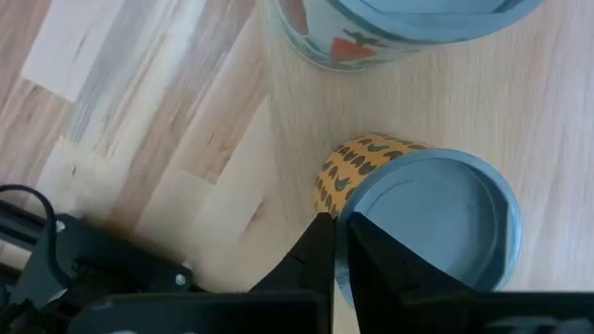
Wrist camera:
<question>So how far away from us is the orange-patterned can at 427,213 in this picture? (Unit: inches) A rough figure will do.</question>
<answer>5 in</answer>
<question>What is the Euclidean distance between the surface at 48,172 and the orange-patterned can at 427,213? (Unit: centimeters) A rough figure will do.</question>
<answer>31 cm</answer>
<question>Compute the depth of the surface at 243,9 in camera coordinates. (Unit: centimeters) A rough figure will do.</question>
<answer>27 cm</answer>
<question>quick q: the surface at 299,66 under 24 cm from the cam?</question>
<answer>yes</answer>
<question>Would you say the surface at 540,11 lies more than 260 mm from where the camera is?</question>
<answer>no</answer>
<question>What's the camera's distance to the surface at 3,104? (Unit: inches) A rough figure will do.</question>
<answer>11 in</answer>
